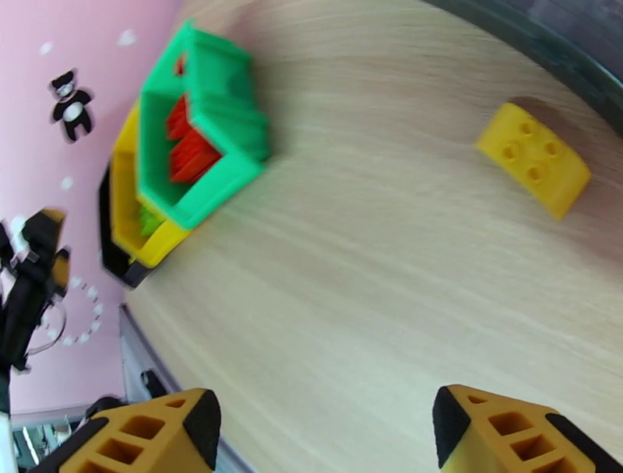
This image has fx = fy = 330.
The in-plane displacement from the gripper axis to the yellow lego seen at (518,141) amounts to 9cm to the right and 7cm up.
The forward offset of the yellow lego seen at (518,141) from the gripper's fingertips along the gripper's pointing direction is 8cm.
